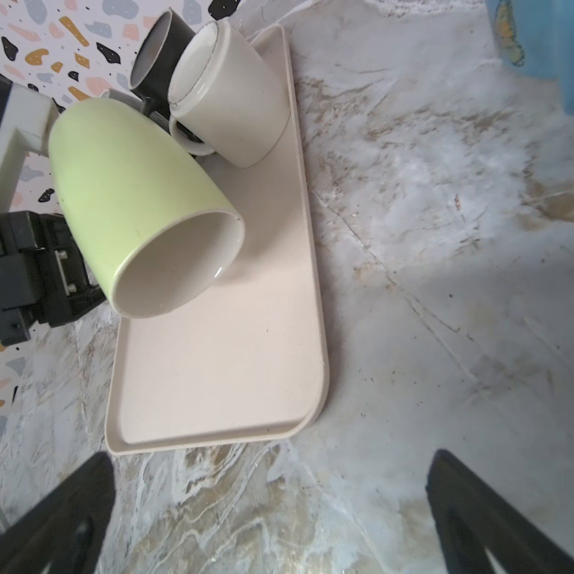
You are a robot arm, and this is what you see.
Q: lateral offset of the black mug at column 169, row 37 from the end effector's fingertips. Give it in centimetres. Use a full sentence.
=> Seen from the wrist camera, the black mug at column 169, row 37 is offset from the fingertips by 9.5 cm left.
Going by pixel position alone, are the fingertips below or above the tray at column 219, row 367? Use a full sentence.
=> In the picture, the fingertips are below the tray at column 219, row 367.
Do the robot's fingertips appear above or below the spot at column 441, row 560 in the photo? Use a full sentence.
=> In the photo, the robot's fingertips are above the spot at column 441, row 560.
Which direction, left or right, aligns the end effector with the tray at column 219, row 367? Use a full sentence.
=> Relative to the end effector, the tray at column 219, row 367 falls on the left.
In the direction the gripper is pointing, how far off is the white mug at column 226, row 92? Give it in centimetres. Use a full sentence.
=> Along the tool axis, the white mug at column 226, row 92 sits beyond the tool tip by 22.3 cm.
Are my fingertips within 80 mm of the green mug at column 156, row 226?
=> no
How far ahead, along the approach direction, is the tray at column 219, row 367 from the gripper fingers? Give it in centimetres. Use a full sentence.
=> The remaining forward travel before the fingers are even with the tray at column 219, row 367 is 14.3 cm.
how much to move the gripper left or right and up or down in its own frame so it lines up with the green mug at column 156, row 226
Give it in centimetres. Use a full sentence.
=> In the gripper's frame, pointing the fingers straight at the green mug at column 156, row 226 calls for a shift of 5.1 cm left and 4.8 cm up.
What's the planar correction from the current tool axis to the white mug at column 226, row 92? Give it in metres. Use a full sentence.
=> In the gripper frame, pointing the fingers straight at the white mug at column 226, row 92 calls for a shift of 0.038 m left and 0.101 m up.
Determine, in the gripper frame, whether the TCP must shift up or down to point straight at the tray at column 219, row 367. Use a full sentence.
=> In the end effector's frame, the vertical direction toward the tray at column 219, row 367 is down.
